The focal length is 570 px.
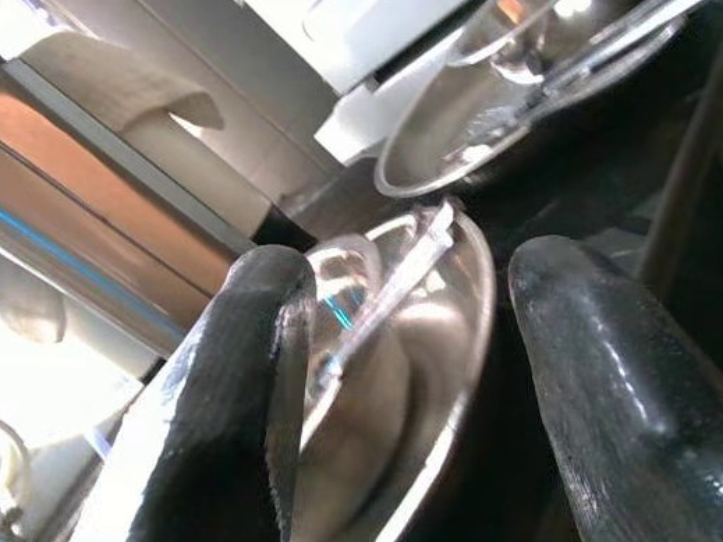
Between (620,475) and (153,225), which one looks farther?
(153,225)

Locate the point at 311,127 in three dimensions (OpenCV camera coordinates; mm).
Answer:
(-65, -181, 720)

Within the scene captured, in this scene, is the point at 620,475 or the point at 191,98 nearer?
the point at 620,475

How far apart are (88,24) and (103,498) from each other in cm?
68.8

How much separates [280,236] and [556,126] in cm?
33.6

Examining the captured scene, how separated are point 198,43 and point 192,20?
2.7 cm

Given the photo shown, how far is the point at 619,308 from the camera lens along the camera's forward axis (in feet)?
0.22

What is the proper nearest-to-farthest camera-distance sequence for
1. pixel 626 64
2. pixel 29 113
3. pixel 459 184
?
pixel 626 64
pixel 459 184
pixel 29 113

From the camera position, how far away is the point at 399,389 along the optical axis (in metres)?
0.18

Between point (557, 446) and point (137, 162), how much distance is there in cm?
37.5

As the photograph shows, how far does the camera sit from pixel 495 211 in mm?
243

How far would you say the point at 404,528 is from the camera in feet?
0.41

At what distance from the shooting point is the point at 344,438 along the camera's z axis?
0.17m

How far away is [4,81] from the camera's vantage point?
1.185ft

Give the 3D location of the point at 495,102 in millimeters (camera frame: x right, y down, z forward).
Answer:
(76, -96, 319)

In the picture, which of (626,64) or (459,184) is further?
(459,184)

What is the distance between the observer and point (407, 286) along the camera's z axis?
18.0cm

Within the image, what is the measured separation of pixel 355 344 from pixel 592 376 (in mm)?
113

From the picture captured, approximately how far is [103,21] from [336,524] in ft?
2.09

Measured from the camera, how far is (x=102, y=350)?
0.47 meters

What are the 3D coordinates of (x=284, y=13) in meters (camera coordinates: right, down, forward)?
(-0.071, -0.237, 0.526)

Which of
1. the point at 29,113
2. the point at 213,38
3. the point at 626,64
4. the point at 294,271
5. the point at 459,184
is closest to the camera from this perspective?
the point at 294,271

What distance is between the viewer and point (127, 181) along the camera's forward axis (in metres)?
0.39
